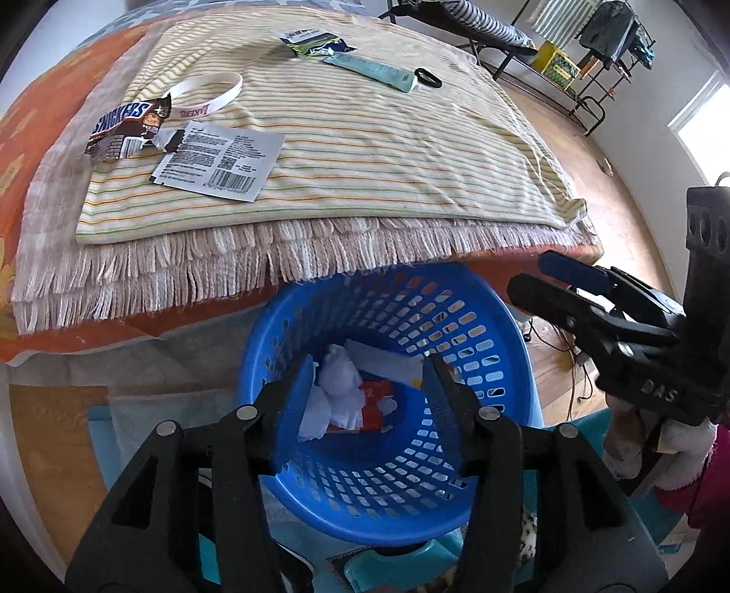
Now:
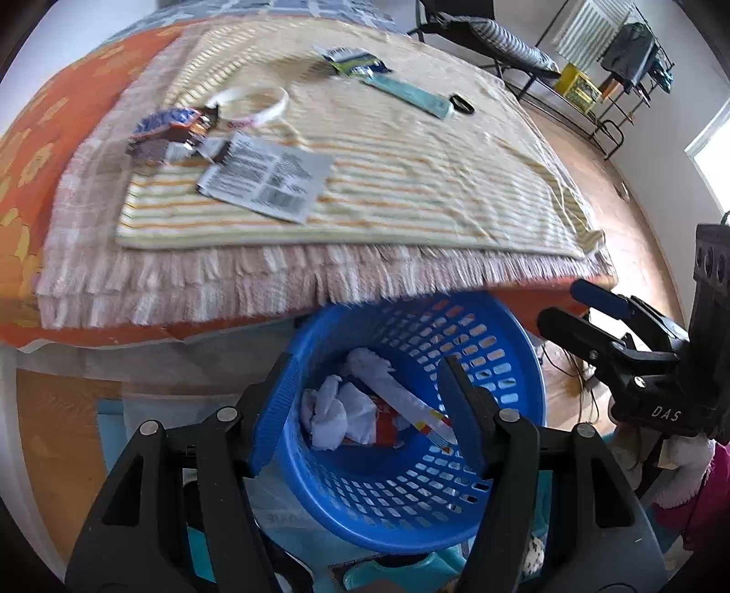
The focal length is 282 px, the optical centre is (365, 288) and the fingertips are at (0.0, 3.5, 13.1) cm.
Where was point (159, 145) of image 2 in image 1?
[115, 141]
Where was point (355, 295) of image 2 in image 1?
[307, 272]
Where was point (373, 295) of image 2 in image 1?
[327, 270]
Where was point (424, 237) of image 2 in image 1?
[383, 208]
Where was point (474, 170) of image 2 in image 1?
[440, 140]
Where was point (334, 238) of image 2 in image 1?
[285, 214]
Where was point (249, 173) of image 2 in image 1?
[201, 158]
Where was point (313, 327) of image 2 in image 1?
[276, 312]
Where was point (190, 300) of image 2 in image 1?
[145, 290]
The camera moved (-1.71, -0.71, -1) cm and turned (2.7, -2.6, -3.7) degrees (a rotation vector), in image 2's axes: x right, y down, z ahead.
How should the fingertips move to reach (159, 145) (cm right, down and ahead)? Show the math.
In image 1: (115, 141)
Lens distortion: too large to triangulate
Depth ≈ 12.9 cm
Right of the camera ≈ -13.4 cm
Down from the camera ≈ -9.3 cm
From the fingertips = (right, down, depth) − fingertips = (-13.4, -9.3, 12.9) − (0.0, 3.5, 13.1) = (-13.4, -12.8, -0.2) cm
Between the fingers? no
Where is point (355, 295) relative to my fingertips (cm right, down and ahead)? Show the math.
In image 1: (307, 272)
Lens distortion: small
With the camera's turn undone = (307, 272) rotated by (-2.7, 2.6, 3.7) degrees = (321, 282)
Disparity in x = 321 − 355 = -34 px
Pixels from centre = 321 − 365 = -44 px
Depth = (focal length × move right − pixels from centre × move ahead) / disparity = (282 × (-1.71) − (-44) × (-1)) / (-34) = (-482.22 − 44) / (-34) = -526.22 / (-34) = 15.5 cm
Right of the camera = (x − centre x) × depth / focal length = (355 − 365) × 15.5 / 282 = -0.5 cm
Down from the camera = (y − centre y) × depth / focal length = (295 − 288) × 15.5 / 282 = 0.4 cm
From the fingertips = (right, down, depth) − fingertips = (-0.5, 0.4, 15.5) − (0.0, 3.5, 13.1) = (-0.5, -3.1, 2.4) cm
Between the fingers? no
